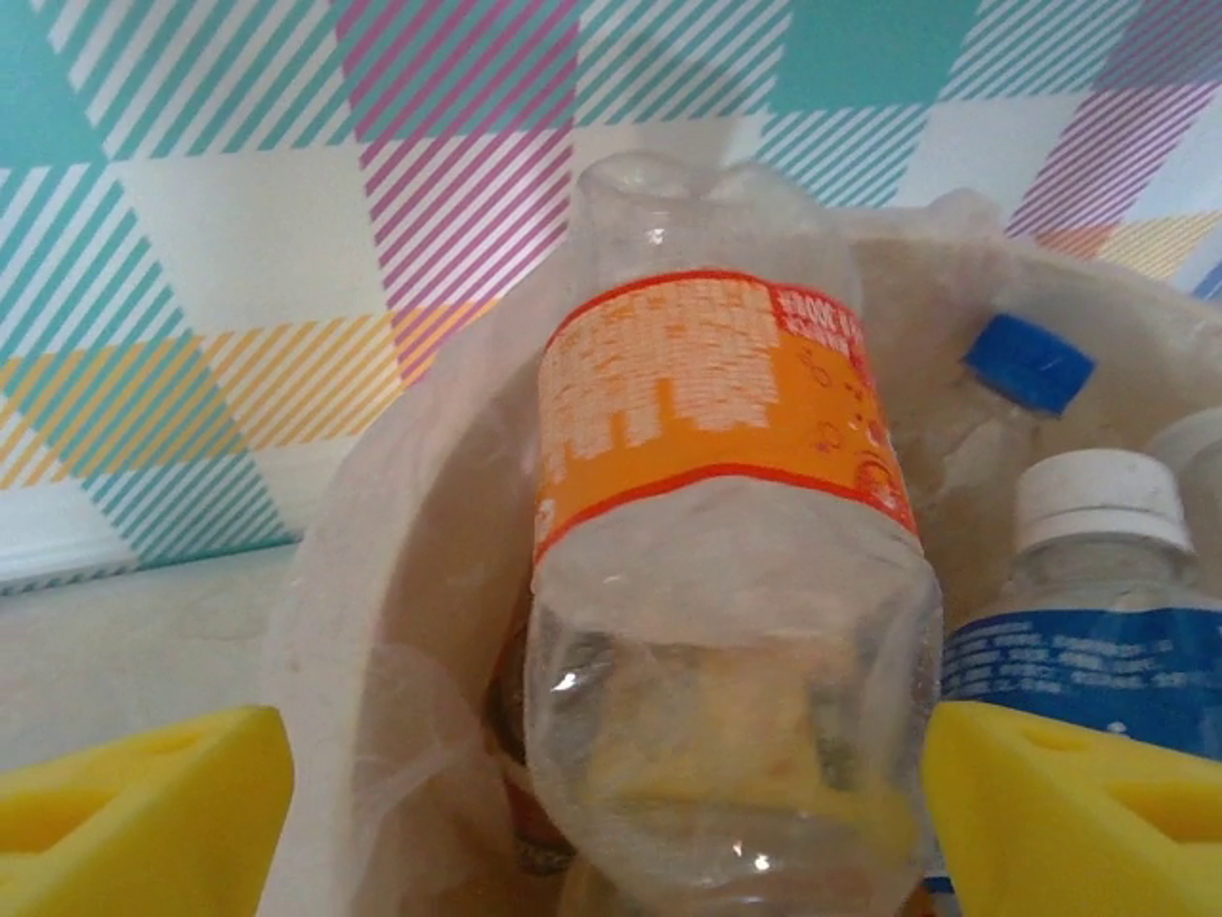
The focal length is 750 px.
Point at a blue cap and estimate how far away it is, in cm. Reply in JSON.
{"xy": [1028, 363], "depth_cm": 20.3}
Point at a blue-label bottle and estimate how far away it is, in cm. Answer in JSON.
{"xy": [1079, 650], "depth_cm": 13.0}
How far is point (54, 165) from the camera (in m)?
0.265
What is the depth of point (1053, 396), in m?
0.200
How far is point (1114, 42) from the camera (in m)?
0.348
